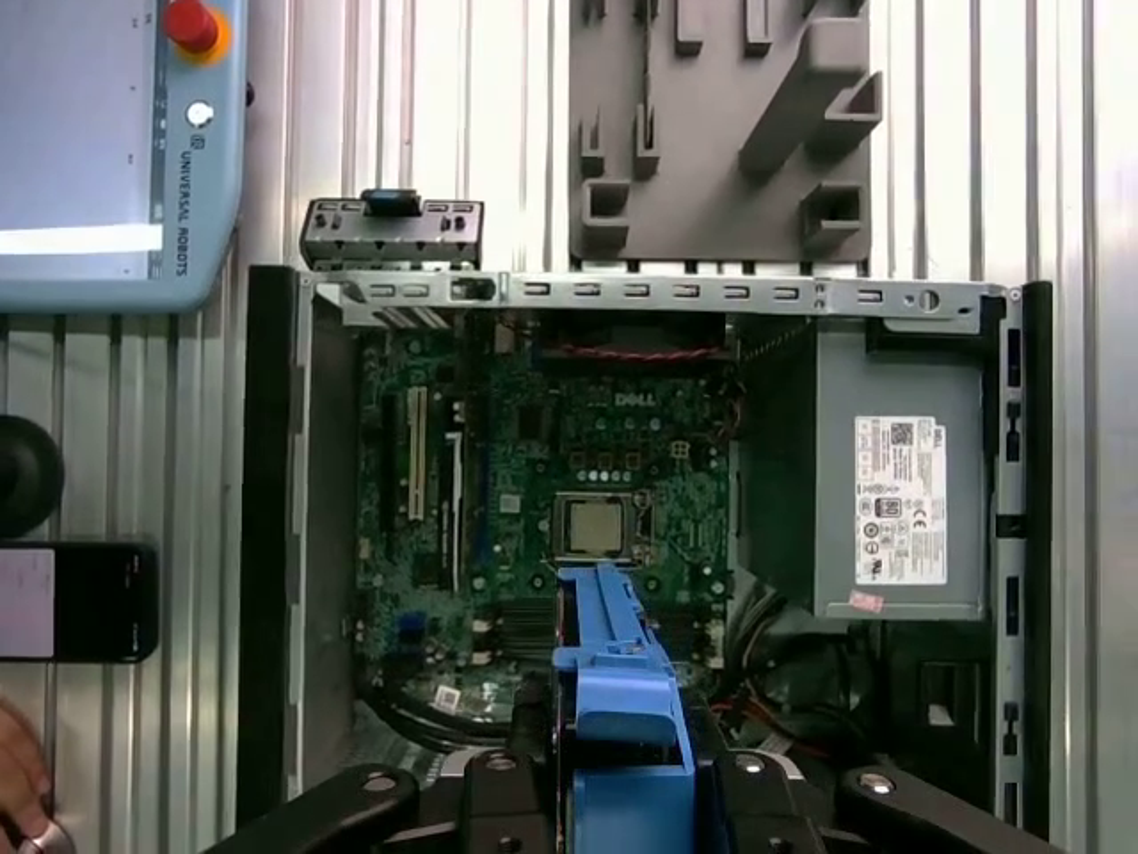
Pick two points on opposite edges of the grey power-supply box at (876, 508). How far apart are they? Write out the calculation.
Physical size ~ 12.5 cm
Edge pixels: (865, 619), (893, 350)
Size in pixels = sqrt((893 - 865)**2 + (619 - 350)**2) = 270 px
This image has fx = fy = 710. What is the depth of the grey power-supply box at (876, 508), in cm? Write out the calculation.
Depth = focal length * physical size / size in pixels = 710 * 12.5 / 270 = 32.9 cm
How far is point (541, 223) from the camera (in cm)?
48.4
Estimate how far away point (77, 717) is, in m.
0.475
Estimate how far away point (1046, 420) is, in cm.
30.9
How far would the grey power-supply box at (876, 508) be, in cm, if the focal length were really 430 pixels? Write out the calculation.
Depth = focal length * physical size / size in pixels = 430 * 12.5 / 270 = 19.9 cm
